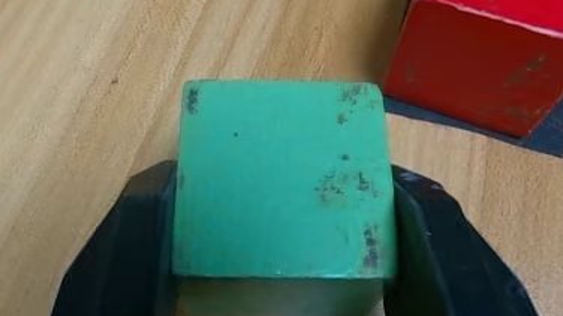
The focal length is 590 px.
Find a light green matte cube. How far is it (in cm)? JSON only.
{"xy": [285, 217], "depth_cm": 10.1}
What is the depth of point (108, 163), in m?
0.154
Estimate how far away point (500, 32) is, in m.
0.126
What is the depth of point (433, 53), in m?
0.140
